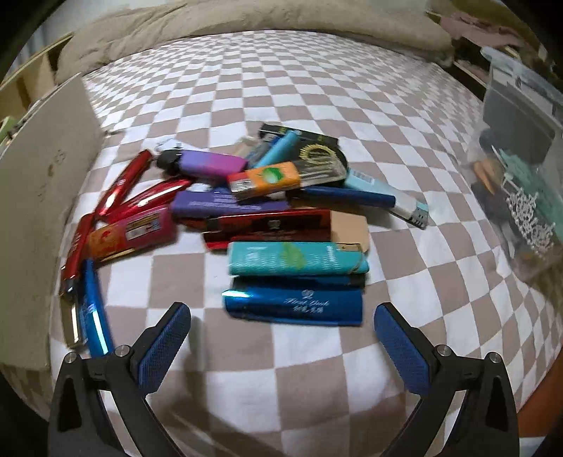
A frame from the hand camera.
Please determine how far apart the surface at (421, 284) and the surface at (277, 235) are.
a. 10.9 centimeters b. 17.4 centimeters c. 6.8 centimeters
a
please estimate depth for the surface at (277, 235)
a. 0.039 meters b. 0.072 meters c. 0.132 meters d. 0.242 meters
c
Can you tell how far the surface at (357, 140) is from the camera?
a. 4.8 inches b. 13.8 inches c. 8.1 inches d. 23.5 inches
c
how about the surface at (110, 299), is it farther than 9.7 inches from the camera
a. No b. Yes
a
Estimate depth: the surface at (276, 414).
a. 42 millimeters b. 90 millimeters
b
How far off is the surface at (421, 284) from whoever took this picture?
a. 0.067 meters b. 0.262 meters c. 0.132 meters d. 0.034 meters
c
